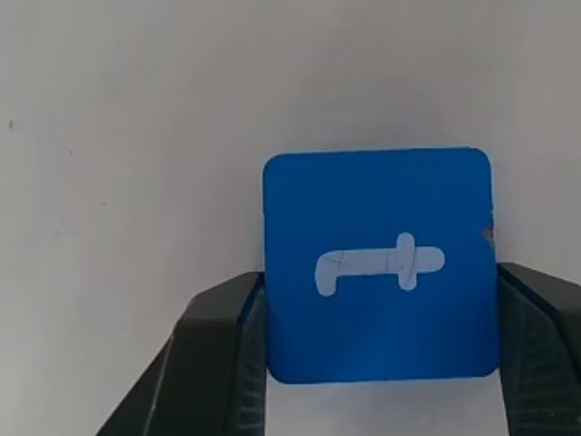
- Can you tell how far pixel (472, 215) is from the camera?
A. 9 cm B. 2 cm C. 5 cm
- A
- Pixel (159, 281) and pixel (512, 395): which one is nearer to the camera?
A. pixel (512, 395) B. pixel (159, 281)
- A
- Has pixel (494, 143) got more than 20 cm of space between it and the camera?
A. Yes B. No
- B
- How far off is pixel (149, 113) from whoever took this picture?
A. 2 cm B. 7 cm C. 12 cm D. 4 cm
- C
